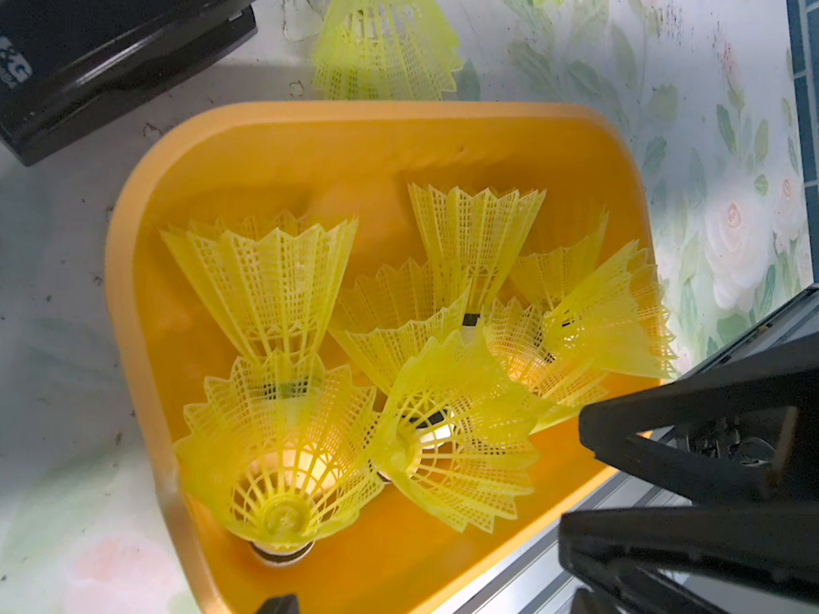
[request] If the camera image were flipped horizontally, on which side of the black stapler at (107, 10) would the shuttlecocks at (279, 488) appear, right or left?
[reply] Left.
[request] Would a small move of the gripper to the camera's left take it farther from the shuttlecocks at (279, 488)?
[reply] No.
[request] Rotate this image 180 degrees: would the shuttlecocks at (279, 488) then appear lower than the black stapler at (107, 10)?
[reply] No.
